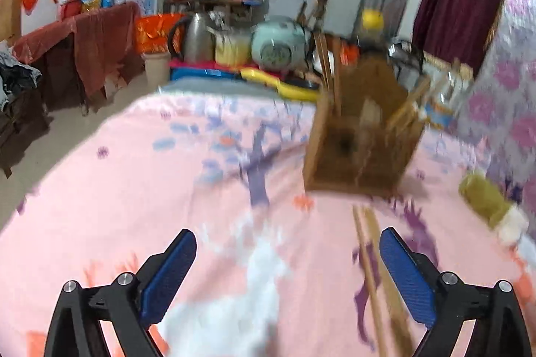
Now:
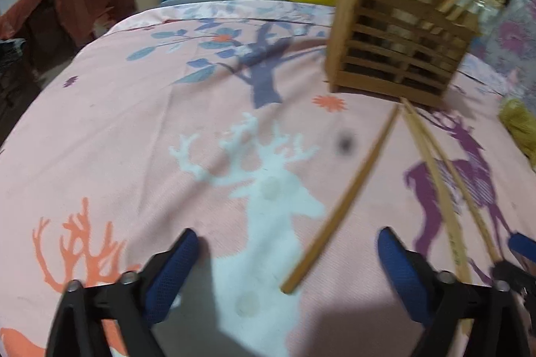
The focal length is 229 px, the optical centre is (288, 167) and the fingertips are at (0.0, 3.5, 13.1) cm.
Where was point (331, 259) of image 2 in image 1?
[298, 304]
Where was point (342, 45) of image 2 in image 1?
[314, 161]
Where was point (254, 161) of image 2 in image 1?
[252, 243]
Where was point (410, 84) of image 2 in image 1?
[368, 183]
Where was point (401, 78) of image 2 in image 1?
[359, 181]
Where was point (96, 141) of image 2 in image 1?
[138, 215]
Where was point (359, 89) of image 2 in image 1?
[328, 189]
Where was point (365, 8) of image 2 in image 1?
[330, 134]
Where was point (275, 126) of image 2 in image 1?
[265, 222]
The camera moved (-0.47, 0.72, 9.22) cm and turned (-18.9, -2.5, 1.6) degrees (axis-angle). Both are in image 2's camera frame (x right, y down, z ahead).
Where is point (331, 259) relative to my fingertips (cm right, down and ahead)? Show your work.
Same point in image 1: (298, 304)
Lens distortion: too large to triangulate
Estimated depth: about 11.8 cm
Right of the camera: about 2.4 cm
Down from the camera: about 5.1 cm
From the fingertips = (right, down, depth) - fingertips = (2.4, 5.1, 11.8) - (0.0, 3.5, 13.1) = (2.4, 1.6, -1.3) cm
Would closing now pinch that exact spot? maybe
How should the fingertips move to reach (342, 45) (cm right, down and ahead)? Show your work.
Same point in image 1: (314, 161)
Lens distortion: too large to triangulate
Estimated depth: about 18.1 cm
Right of the camera: about 4.8 cm
Down from the camera: about -11.0 cm
From the fingertips = (right, down, depth) - fingertips = (4.8, -11.0, 18.1) - (0.0, 3.5, 13.1) = (4.8, -14.5, 5.0) cm
Would closing now pinch that exact spot? no
